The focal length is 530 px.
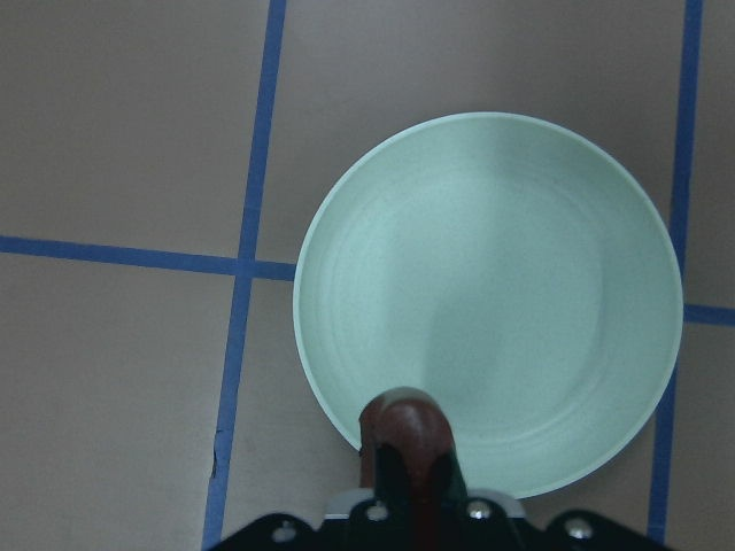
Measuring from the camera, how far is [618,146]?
30.0 centimetres

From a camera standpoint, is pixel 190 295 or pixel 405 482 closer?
pixel 405 482

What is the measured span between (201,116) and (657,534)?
0.345 meters

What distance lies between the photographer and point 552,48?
30.5 cm

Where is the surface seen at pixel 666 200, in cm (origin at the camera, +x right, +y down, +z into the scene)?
(16.5, -4.2, 29.8)

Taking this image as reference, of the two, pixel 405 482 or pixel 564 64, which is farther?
pixel 564 64

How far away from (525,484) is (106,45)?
33.9cm

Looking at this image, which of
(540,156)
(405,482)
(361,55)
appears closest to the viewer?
(405,482)

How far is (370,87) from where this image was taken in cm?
30.6

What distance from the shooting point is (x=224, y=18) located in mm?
311

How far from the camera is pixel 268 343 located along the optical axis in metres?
0.299

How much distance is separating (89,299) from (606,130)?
0.310 m

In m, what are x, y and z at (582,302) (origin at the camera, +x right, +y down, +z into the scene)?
(0.115, 0.015, 0.292)

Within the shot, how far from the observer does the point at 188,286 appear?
0.991 feet

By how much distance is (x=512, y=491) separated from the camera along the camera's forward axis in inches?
10.54

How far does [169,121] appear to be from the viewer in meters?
0.308

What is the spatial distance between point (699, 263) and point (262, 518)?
28.3 centimetres
